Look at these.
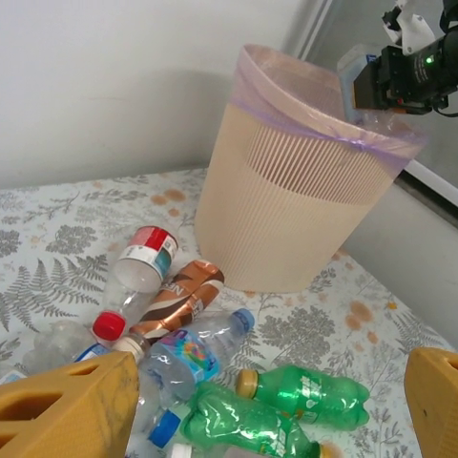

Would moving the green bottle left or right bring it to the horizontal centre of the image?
left
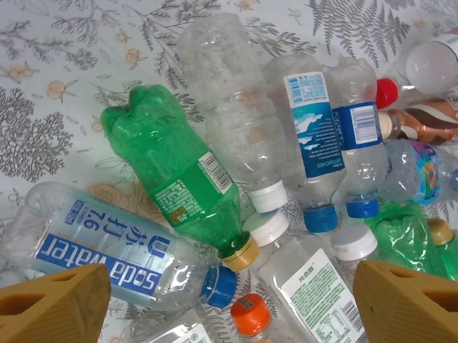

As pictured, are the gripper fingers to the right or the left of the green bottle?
right
